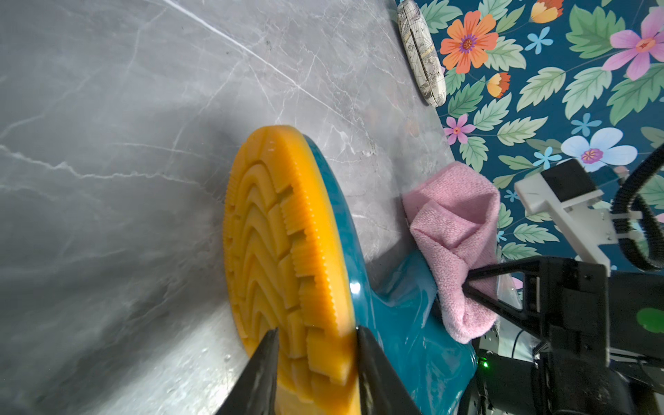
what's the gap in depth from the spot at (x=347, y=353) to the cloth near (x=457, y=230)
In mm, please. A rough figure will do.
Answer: about 174 mm
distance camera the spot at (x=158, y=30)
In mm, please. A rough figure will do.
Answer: about 138 mm
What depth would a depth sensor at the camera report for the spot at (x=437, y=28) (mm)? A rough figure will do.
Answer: about 445 mm
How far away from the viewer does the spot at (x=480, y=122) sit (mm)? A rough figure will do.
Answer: about 471 mm
